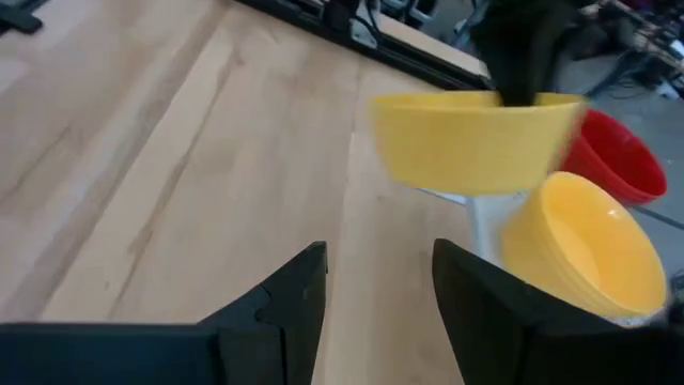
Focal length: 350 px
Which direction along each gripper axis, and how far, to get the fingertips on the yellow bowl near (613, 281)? 19.8 cm to the right, 10.0 cm down, 12.9 cm forward.
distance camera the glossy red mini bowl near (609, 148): ~40.5 cm.
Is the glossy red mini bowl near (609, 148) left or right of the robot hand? Right.
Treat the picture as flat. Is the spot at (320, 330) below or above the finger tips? Below.
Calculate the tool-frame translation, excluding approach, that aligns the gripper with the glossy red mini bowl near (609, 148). 30.3 cm to the right, 3.5 cm down.
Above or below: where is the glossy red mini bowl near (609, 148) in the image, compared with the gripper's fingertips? Above.
